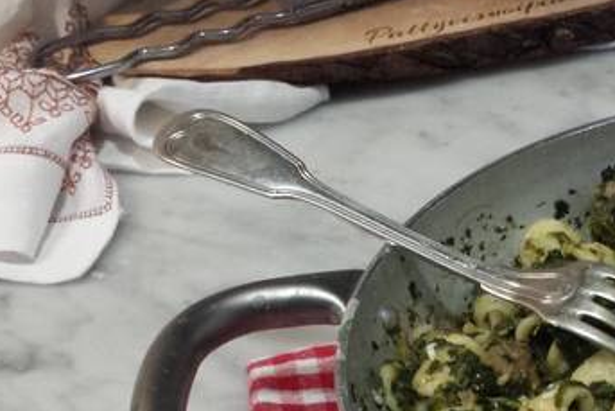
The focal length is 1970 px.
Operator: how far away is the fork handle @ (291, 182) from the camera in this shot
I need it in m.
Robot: 0.618
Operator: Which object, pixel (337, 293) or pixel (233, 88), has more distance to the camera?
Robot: pixel (233, 88)
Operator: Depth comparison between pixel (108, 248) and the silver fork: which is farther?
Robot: pixel (108, 248)
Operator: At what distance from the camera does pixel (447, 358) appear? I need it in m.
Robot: 0.588
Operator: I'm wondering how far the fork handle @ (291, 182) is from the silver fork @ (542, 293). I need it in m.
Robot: 0.092
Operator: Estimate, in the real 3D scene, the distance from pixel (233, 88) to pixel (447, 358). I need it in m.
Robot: 0.271
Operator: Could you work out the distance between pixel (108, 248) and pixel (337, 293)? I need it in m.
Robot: 0.198
